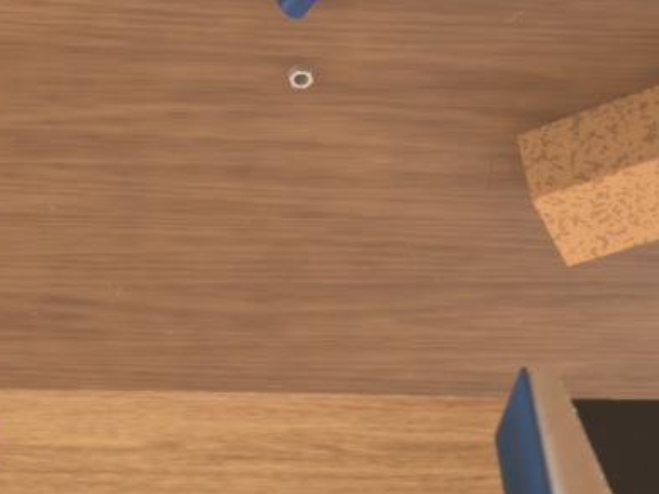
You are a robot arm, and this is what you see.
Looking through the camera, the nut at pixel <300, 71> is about 18.3 inches away.
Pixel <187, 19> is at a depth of 17.5 inches.
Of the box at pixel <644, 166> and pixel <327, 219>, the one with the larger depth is pixel <327, 219>.
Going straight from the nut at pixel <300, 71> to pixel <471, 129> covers 3.7 inches.
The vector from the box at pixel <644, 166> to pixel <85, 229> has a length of 11.1 inches.
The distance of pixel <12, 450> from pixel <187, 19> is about 68.9 inches.
